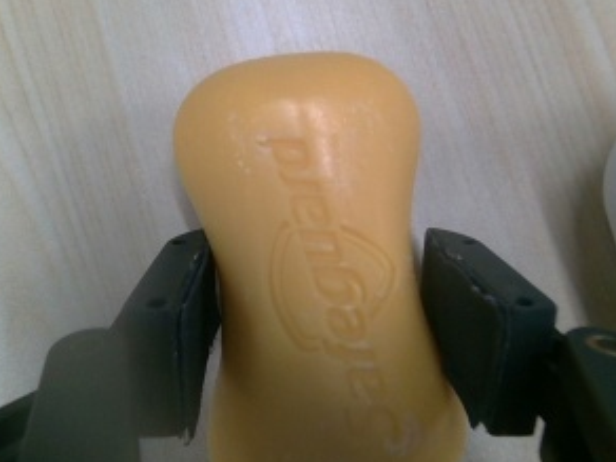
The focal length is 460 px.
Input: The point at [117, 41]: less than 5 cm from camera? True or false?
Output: false
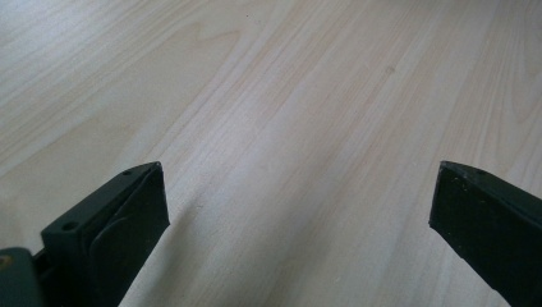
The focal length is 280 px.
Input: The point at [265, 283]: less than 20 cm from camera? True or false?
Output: true
